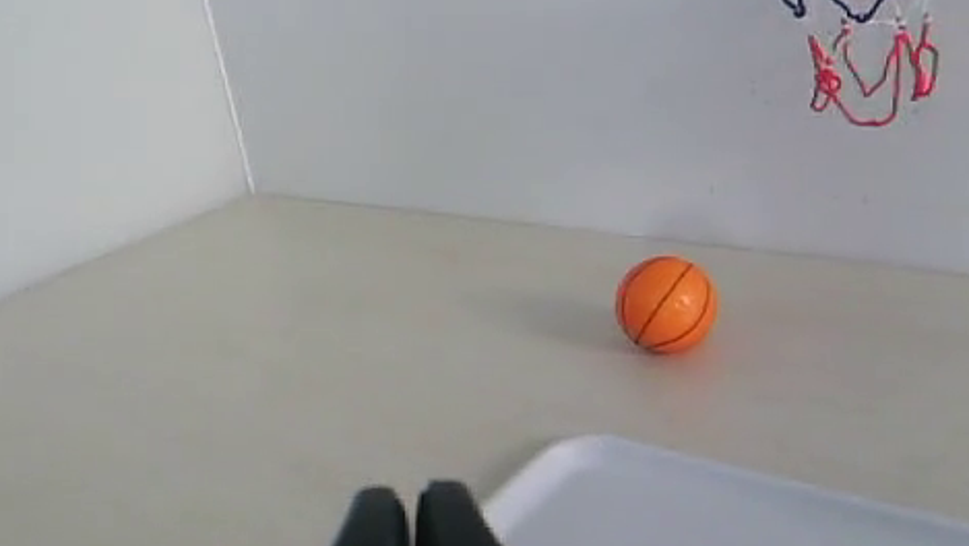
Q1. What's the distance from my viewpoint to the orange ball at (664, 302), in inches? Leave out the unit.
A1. 23.4

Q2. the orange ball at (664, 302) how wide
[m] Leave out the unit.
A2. 0.058

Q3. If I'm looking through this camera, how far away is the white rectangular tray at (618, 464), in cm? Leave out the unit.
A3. 53.2

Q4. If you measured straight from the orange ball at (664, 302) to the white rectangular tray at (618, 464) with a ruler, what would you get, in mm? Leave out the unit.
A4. 111

